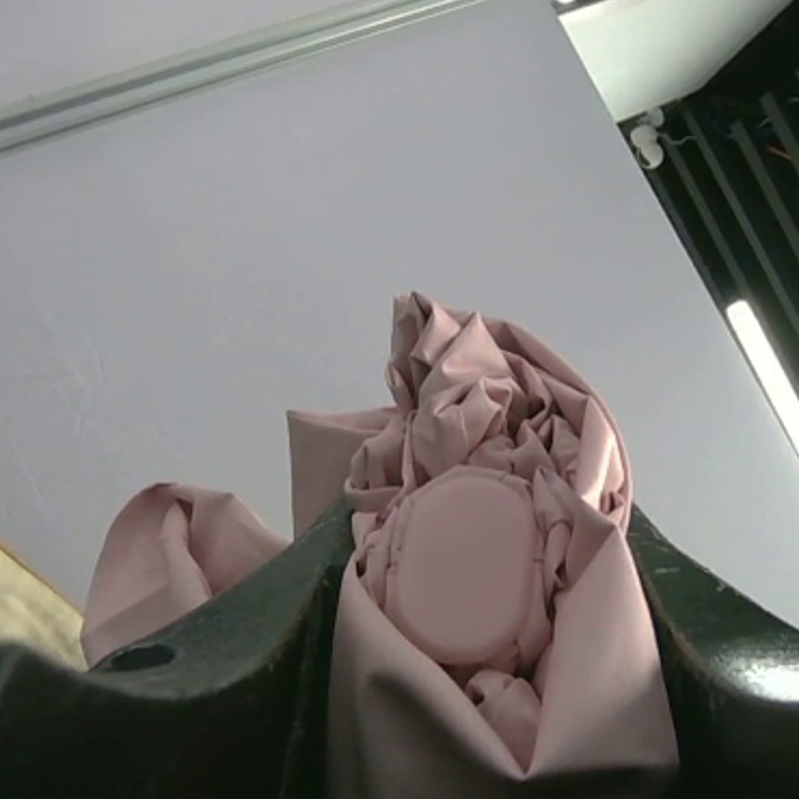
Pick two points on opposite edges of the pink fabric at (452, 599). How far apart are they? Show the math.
True size ≈ 3.3 cm
Endpoints: (341, 612), (635, 578)
Size in the image = √((635 − 341)² + (612 − 578)²) = 296 px
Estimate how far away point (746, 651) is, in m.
0.076
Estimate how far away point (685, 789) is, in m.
0.070
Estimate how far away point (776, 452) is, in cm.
93.8
